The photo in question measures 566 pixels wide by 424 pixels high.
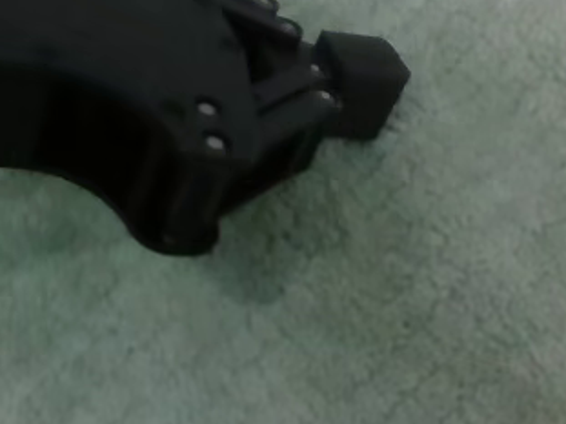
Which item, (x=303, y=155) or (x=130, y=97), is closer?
(x=130, y=97)

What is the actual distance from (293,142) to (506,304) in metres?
0.057

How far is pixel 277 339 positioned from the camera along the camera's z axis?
0.778 feet

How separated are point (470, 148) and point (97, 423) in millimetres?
105

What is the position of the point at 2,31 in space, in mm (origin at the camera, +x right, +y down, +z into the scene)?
(-49, -32, 190)

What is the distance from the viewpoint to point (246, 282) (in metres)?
0.244

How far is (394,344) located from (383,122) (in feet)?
0.172

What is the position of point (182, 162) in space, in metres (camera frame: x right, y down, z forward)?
(-0.018, -0.009, 0.197)

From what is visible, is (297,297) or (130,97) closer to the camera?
(130,97)

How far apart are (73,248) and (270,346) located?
0.168 ft

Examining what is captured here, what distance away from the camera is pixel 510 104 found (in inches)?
10.37

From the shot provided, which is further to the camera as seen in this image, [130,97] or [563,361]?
[563,361]

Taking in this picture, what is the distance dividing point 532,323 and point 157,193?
0.086 m

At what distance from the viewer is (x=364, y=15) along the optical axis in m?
0.278

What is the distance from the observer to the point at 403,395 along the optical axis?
9.07 inches

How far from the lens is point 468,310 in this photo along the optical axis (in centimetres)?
23.9

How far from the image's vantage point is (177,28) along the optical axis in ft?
0.701

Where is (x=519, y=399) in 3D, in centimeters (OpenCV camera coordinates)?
(4.7, 3.8, 22.9)

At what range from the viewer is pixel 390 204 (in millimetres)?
252

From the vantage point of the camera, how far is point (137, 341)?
23.8 cm

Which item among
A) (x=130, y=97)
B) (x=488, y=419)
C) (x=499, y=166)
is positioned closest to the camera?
(x=130, y=97)

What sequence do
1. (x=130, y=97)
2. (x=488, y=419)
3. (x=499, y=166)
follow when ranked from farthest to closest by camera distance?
(x=499, y=166), (x=488, y=419), (x=130, y=97)

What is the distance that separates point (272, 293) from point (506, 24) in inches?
3.56
